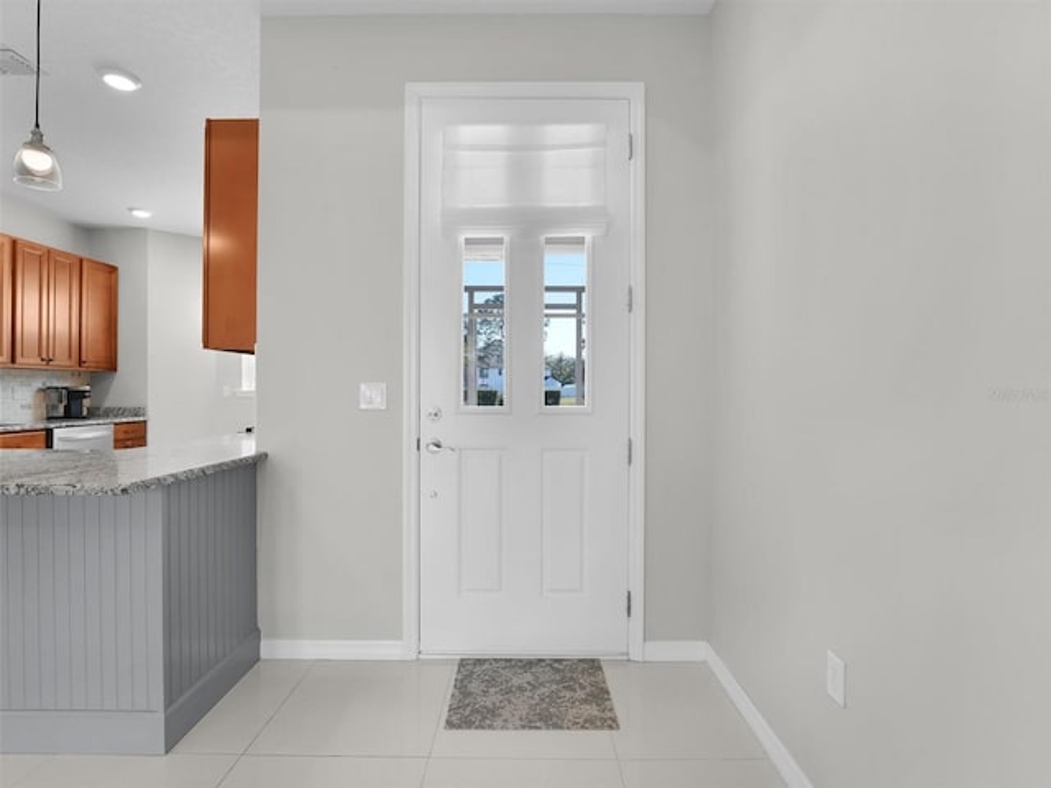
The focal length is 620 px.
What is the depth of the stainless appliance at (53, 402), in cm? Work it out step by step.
Edges: (55, 385), (55, 418)
Actual size ≈ 29.3 cm
Apparent size = 418 - 385 = 33 px
Depth = focal length * actual size / apparent size = 620 * 29.3 / 33 = 550.5 cm
